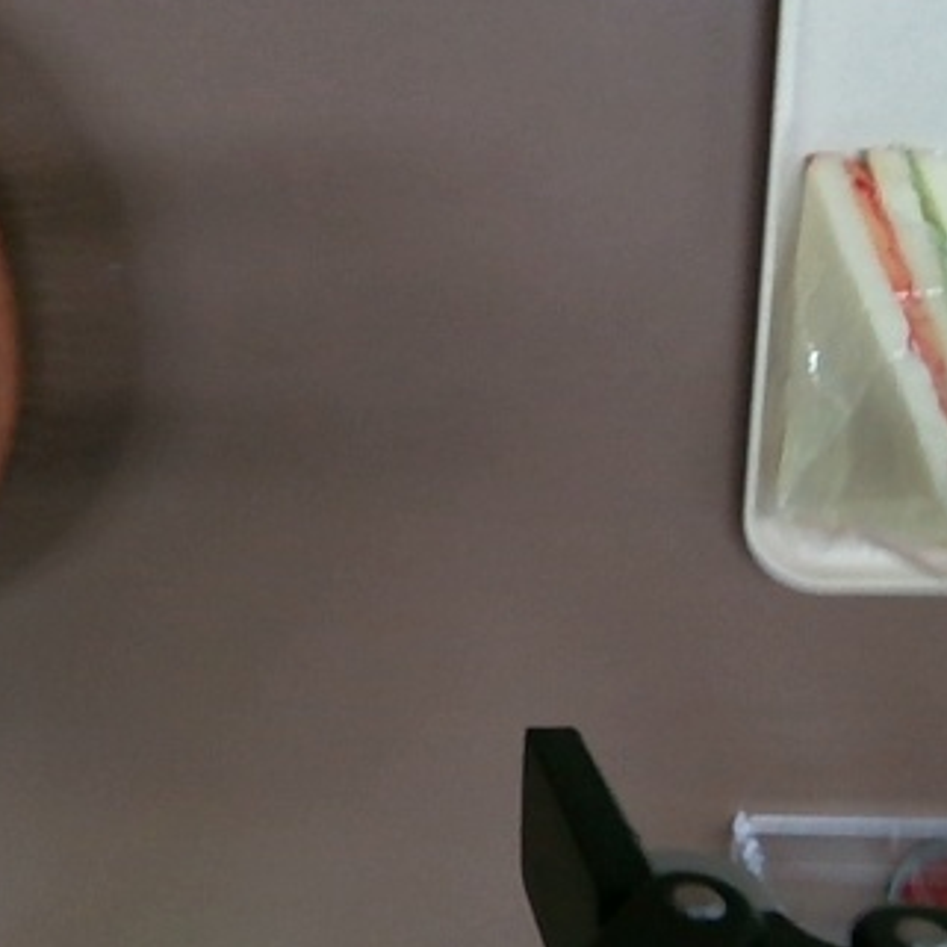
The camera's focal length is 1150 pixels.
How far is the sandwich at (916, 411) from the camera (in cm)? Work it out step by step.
True span ≈ 16.3 cm
Edges: (916, 151), (916, 562)
Span in the image = 562 − 151 = 411 px
Distance = focal length × true span / span in the image = 1150 × 16.3 / 411 = 45.6 cm
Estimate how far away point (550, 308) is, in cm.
44.7
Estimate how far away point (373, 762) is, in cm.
51.9
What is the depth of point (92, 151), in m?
0.445
